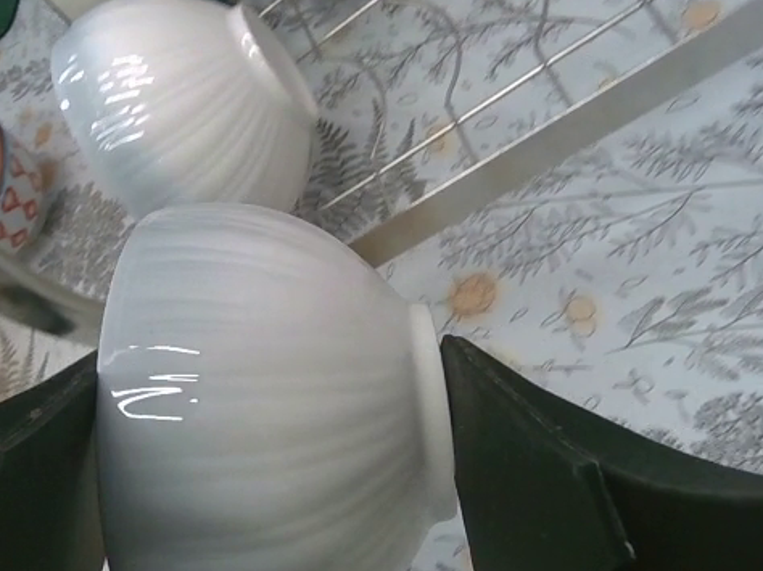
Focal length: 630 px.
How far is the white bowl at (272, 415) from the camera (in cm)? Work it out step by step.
Real size ~ 6.9 cm
Edges: (97, 426), (448, 426)
Size in the image = 448 - 97 = 351 px
Depth = focal length * real size / size in the image = 630 * 6.9 / 351 = 12.4 cm
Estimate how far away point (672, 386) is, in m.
0.230
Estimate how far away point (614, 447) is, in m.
0.082
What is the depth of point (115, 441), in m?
0.112
